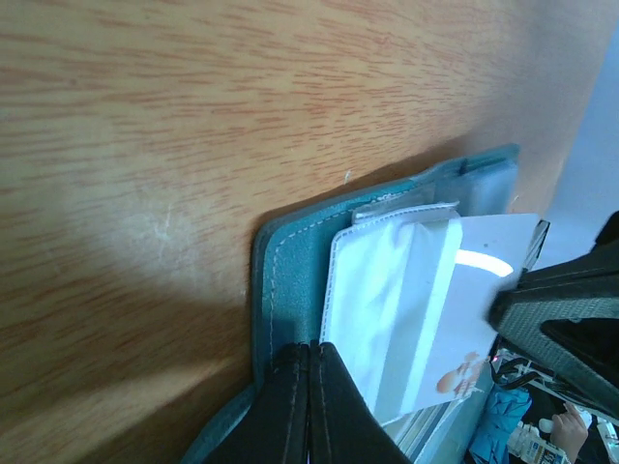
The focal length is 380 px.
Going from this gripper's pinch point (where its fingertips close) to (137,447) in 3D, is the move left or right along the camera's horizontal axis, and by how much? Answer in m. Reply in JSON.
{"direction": "left", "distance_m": 0.032}

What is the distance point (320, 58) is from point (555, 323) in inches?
5.31

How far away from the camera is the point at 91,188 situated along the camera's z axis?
1.91 inches

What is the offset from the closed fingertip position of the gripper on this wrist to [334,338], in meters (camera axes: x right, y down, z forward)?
(0.007, -0.005, 0.004)

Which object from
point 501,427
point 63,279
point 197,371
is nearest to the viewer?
point 63,279

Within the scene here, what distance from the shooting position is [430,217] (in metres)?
0.115

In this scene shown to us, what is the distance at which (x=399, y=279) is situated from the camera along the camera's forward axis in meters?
0.116

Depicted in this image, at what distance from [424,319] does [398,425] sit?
14.8cm

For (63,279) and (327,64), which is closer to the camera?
(63,279)

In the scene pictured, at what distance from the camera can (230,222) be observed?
0.228 ft

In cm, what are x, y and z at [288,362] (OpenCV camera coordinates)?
(-0.4, 2.8, 8.0)

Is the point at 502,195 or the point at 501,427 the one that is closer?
the point at 502,195

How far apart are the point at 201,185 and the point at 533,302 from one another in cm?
11.8

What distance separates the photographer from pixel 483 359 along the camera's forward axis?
0.492 feet

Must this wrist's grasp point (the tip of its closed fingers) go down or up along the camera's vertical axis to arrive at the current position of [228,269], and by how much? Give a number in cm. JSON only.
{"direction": "up", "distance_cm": 2.6}

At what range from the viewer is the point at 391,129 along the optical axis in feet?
0.348

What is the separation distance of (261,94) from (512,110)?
0.193 meters

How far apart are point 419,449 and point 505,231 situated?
271 millimetres

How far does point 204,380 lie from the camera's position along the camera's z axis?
0.078 metres

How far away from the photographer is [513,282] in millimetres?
133

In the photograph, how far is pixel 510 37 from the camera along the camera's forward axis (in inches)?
6.48

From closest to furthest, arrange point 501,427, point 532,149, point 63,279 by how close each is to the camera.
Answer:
point 63,279, point 532,149, point 501,427

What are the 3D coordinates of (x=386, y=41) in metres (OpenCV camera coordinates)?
(0.019, -0.045, 0.091)

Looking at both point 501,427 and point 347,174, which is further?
point 501,427

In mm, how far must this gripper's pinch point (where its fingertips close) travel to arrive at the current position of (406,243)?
44

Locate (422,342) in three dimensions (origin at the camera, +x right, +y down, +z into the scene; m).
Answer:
(0.039, 0.038, 0.126)
